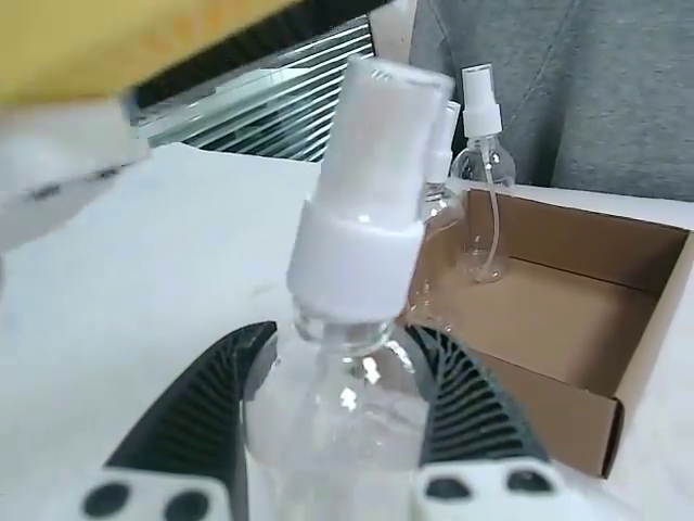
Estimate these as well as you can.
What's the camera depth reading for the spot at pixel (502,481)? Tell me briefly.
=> The spot at pixel (502,481) sits about 0.076m away.
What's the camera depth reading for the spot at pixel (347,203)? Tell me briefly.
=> The spot at pixel (347,203) sits about 0.089m away.
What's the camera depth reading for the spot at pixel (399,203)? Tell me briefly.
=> The spot at pixel (399,203) sits about 0.089m away.
